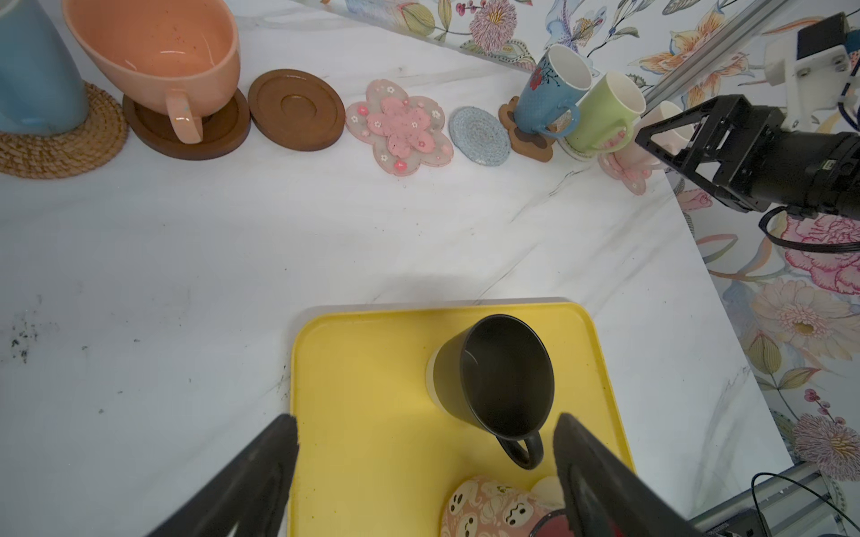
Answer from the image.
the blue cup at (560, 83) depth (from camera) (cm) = 42.4
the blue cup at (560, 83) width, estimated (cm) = 7.8
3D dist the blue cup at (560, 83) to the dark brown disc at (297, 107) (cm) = 35.6
